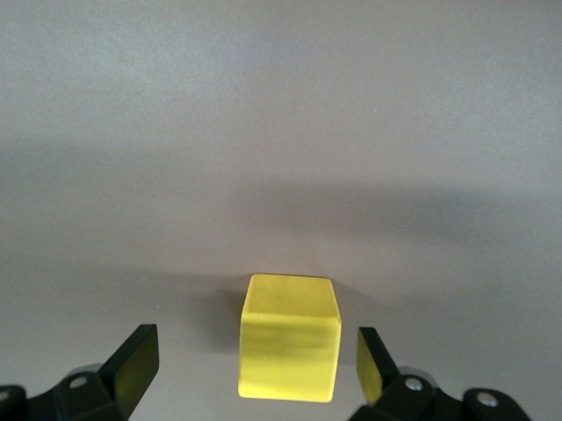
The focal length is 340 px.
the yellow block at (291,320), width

Around 1.8 inches, I'd say.

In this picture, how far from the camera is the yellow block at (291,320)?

The depth is 6.3 inches.

